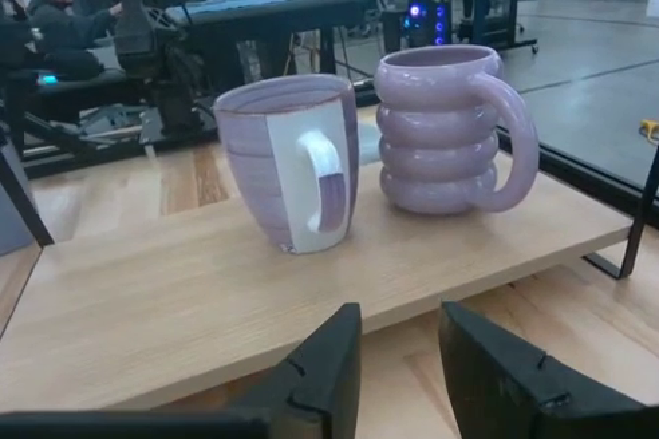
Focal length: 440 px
Before approaching the cup at [285, 118], how far must I move horizontally and vertically to be lined up?
=> 4.9 cm to the left and 3.7 cm up
how much to nudge the hand left or right for the smooth mug at [444, 94]
=> 4.2 cm to the right
Should the arm shift up or down, in the image from its camera, to be aimed at the smooth mug at [444, 94]?
=> up
How far ahead, along the approach direction, is the smooth mug at [444, 94] from the gripper fingers?
=> approx. 18.4 cm
